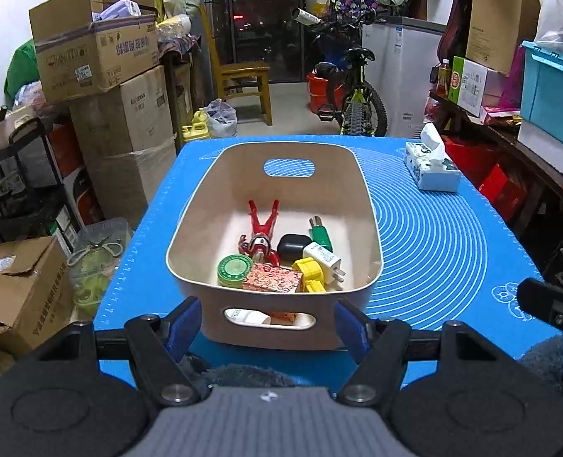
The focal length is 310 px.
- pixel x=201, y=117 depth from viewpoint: 176.8 centimeters
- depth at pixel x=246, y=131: 207.3 centimeters
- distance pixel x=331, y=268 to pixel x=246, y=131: 187.5 centimeters
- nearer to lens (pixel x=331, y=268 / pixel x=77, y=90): pixel x=331, y=268
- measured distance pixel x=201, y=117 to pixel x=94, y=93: 105.0 centimeters
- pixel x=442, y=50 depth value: 116.8 centimeters
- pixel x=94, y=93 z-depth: 75.6 centimeters
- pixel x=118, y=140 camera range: 94.5 centimeters
